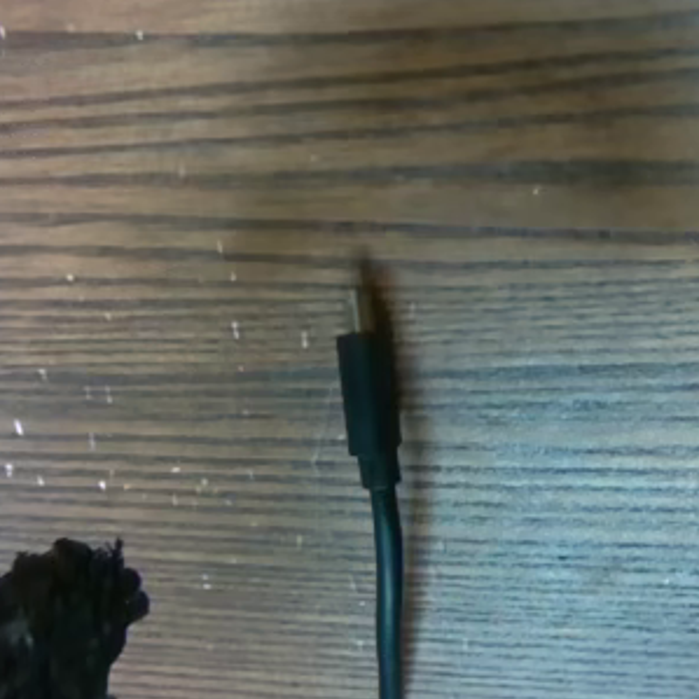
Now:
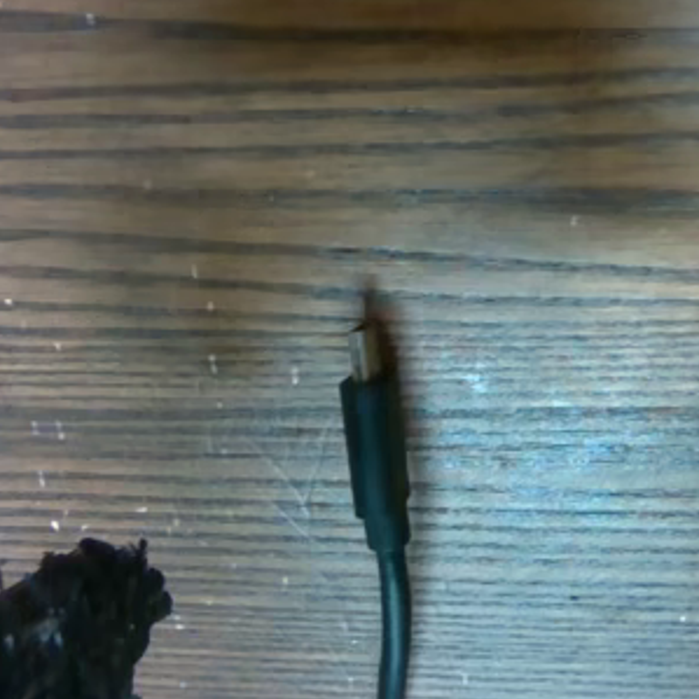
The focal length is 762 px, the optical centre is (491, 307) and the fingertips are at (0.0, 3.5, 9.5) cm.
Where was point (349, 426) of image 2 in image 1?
[344, 376]
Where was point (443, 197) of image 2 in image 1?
[424, 173]
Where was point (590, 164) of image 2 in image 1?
[547, 140]
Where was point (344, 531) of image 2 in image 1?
[351, 490]
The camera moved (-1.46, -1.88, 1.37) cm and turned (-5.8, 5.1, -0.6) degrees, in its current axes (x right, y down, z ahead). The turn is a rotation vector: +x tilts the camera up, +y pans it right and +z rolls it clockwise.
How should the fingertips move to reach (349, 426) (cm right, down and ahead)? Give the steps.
In image 1: (344, 376)
Lens distortion: small
Without the rotation = (344, 376) rotated by (5.8, -5.1, 0.6) degrees = (273, 297)
Parallax in y = 297 − 426 = -129 px
Pixels from centre = 297 − 307 = -10 px
Depth = (focal length × move down − pixels from centre × move ahead) ÷ parallax = (762 × (-1.88) − (-10) × 1.37) ÷ (-129) = (-1432.56 − (-13.7)) ÷ (-129) = -1418.86 ÷ (-129) = 11.0 cm
Right of the camera = (x − centre x) × depth ÷ focal length = (349 − 491) × 11.0 ÷ 762 = -2.0 cm
Down from the camera = (y − centre y) × depth ÷ focal length = (426 − 307) × 11.0 ÷ 762 = 1.7 cm
Offset = (right, down, depth) − fingertips = (-2.0, 1.7, 11.0) − (0.0, 3.5, 9.5) = (-2.0, -1.8, 1.5) cm
Would closing now pinch that exact spot? no
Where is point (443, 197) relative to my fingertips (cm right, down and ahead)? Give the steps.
In image 1: (424, 173)
Lens distortion: small
Without the rotation = (424, 173) rotated by (5.8, -5.1, 0.6) degrees = (354, 88)
Parallax in y = 88 − 197 = -109 px
Pixels from centre = 88 − 307 = -219 px
Depth = (focal length × move down − pixels from centre × move ahead) ÷ parallax = (762 × (-1.88) − (-219) × 1.37) ÷ (-109) = (-1432.56 − (-300.03)) ÷ (-109) = -1132.53 ÷ (-109) = 10.4 cm
Right of the camera = (x − centre x) × depth ÷ focal length = (443 − 491) × 10.4 ÷ 762 = -0.7 cm
Down from the camera = (y − centre y) × depth ÷ focal length = (197 − 307) × 10.4 ÷ 762 = -1.5 cm
Offset = (right, down, depth) − fingertips = (-0.7, -1.5, 10.4) − (0.0, 3.5, 9.5) = (-0.7, -5.0, 0.9) cm
Would closing now pinch that exact spot? no
